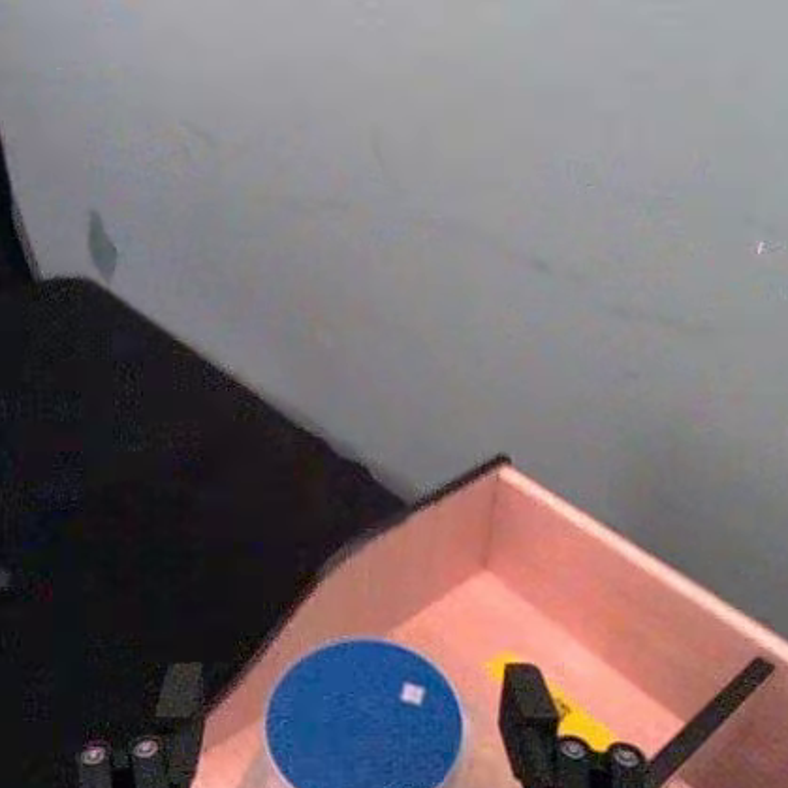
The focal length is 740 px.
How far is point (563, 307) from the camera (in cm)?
32.5
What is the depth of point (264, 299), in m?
0.52
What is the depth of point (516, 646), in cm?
28.0
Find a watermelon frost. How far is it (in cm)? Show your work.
Position in the image: (362, 732)
Edge pixels: (266, 737), (461, 737)
Apparent size = 461 − 266 = 195 px
Real size ≈ 5.1 cm
Depth = focal length × real size ÷ apparent size = 740 × 5.1 ÷ 195 = 19.4 cm
